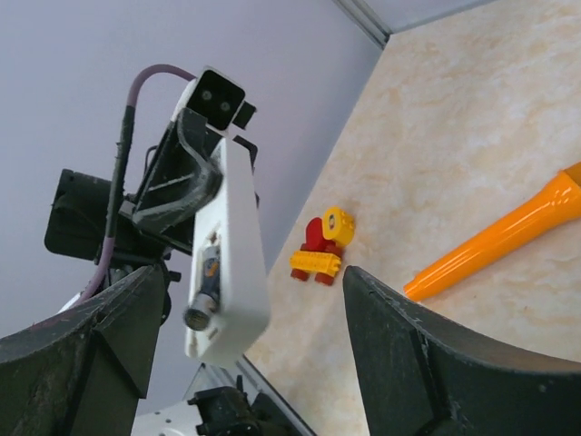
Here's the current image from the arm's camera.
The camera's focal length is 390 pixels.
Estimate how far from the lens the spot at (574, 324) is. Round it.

The depth is 37cm.

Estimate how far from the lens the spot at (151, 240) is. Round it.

The depth is 35cm.

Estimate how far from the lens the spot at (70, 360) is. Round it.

The depth is 7cm.

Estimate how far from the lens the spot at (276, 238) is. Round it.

The depth is 83cm.

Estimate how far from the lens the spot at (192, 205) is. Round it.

The depth is 22cm.

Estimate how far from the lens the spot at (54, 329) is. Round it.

The depth is 8cm.

